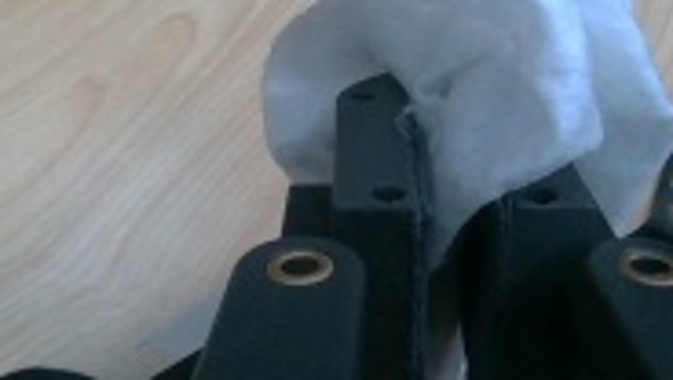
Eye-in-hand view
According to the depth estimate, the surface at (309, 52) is 10.3 cm from the camera.
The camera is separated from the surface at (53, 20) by 24.7 cm.
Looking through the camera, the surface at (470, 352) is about 8.7 cm away.
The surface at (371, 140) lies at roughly 9.0 cm from the camera.
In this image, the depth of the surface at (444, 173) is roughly 9.1 cm.
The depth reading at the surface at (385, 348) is 8.3 cm.
